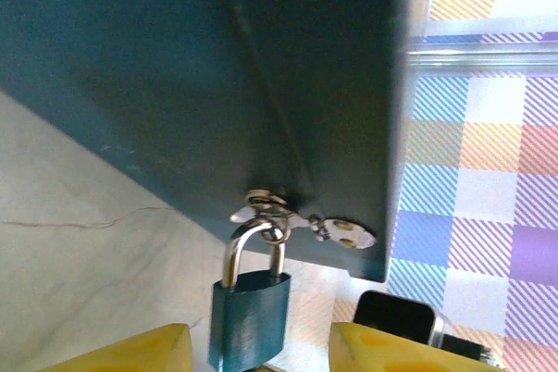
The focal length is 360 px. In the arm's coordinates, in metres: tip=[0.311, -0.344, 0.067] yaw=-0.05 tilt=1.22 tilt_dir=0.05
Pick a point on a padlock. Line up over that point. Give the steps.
Padlock: at (250, 319)
Where the gripper would land: (227, 334)
Error right in the picture ≈ 0.006 m
Error up in the picture ≈ 0.001 m
Picture right, in the arm's axes = (cos(yaw), sin(yaw)) = (cos(-0.05), sin(-0.05)) = (0.999, -0.050)
Picture up, in the arm's axes = (-sin(yaw), cos(yaw)) = (0.050, 0.999)
Move = error right * picture right + error up * picture up = 0.006 * (0.999, -0.050) + 0.001 * (0.050, 0.999) = (0.006, 0.001) m
Goal = tip + move = (0.311, -0.344) + (0.006, 0.001) = (0.317, -0.343) m
Length of the move = sqrt(0.006^2 + 0.001^2) = 0.006 m
Already lined up (within 0.02 m)? 0.006 < 0.02, so yes
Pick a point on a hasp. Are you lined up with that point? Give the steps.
Hasp: at (272, 208)
Where the gripper would land: (227, 334)
Error right in the picture ≈ 0.018 m
Error up in the picture ≈ 0.030 m
Picture right, in the arm's axes = (cos(yaw), sin(yaw)) = (cos(-0.05), sin(-0.05)) = (0.999, -0.050)
Picture up, in the arm's axes = (-sin(yaw), cos(yaw)) = (0.050, 0.999)
Move = error right * picture right + error up * picture up = 0.018 * (0.999, -0.050) + 0.030 * (0.050, 0.999) = (0.019, 0.029) m
Goal = tip + move = (0.311, -0.344) + (0.019, 0.029) = (0.330, -0.315) m
Length of the move = sqrt(0.019^2 + 0.029^2) = 0.035 m
Lined up (within 0.02 m)? 0.035 >= 0.02, so no
